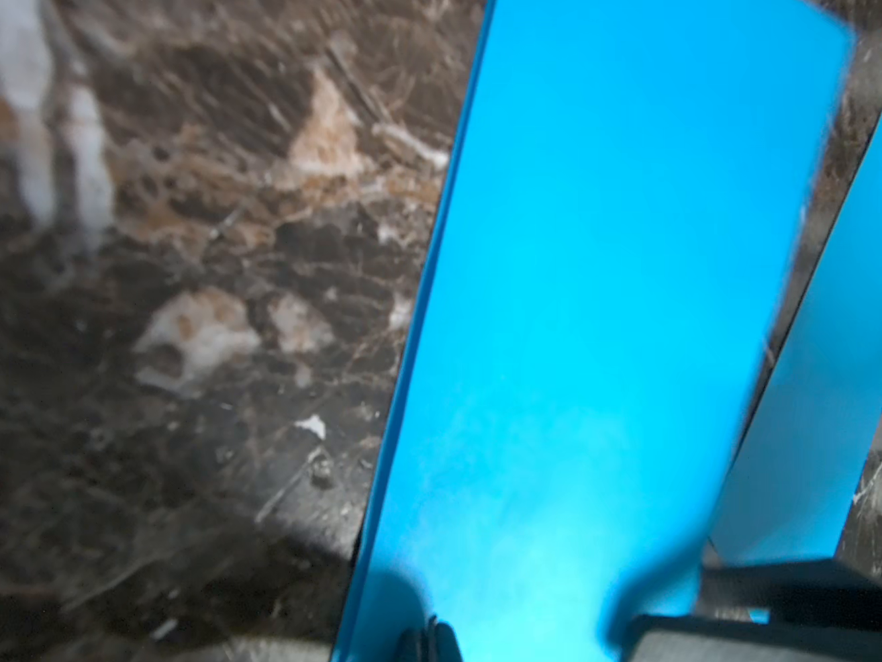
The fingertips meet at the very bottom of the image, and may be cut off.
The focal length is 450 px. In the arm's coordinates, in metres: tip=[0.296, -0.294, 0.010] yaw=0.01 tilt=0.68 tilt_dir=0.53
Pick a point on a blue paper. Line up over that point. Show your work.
Blue paper: at (640, 139)
Where the gripper would land: (410, 638)
Error right in the picture ~ 0.056 m
Error up in the picture ~ 0.102 m
Picture right, in the arm's axes = (cos(yaw), sin(yaw)) = (cos(0.01), sin(0.01)) = (1.000, 0.010)
Picture up, in the arm's axes = (-sin(yaw), cos(yaw)) = (-0.010, 1.000)
Move = error right * picture right + error up * picture up = 0.056 * (1.000, 0.010) + 0.102 * (-0.010, 1.000) = (0.055, 0.103) m
Goal = tip + move = (0.296, -0.294) + (0.055, 0.103) = (0.351, -0.191) m
Length of the move = sqrt(0.055**2 + 0.103**2) = 0.117 m
Already lined up (within 0.02 m)? 0.117 >= 0.02, so no
